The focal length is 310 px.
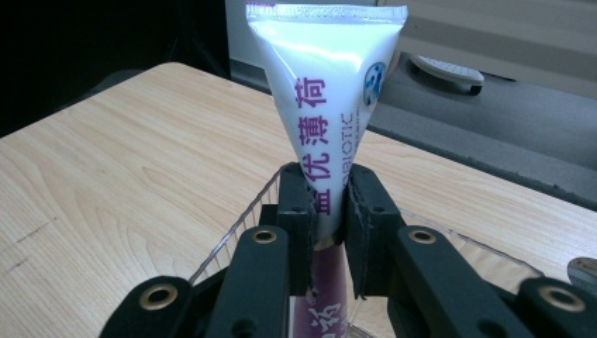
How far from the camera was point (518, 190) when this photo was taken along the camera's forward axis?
0.296 metres

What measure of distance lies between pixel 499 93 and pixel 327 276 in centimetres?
189.5

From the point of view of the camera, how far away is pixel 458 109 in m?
1.481

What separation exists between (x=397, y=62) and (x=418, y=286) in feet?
6.458

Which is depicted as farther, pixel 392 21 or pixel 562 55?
pixel 562 55

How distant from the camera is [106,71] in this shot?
1291mm

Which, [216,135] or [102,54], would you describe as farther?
[102,54]

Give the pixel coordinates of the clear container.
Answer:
(233, 244)

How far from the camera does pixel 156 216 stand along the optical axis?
0.846 ft

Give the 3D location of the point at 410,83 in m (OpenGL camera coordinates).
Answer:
(0.611, 0.465, -1.644)

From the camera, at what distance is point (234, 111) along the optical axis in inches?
14.62

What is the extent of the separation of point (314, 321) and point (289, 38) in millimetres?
90

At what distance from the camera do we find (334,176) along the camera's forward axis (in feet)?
0.295

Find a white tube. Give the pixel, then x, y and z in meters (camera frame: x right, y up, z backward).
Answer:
(324, 90), at (0.007, 0.021, -0.082)

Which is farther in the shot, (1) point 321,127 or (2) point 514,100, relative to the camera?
(2) point 514,100

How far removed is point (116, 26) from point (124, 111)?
112.4 centimetres

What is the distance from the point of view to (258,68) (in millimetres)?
1576

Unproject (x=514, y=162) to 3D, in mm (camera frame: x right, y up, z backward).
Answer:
(875, 29, -1219)

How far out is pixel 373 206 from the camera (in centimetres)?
7.9
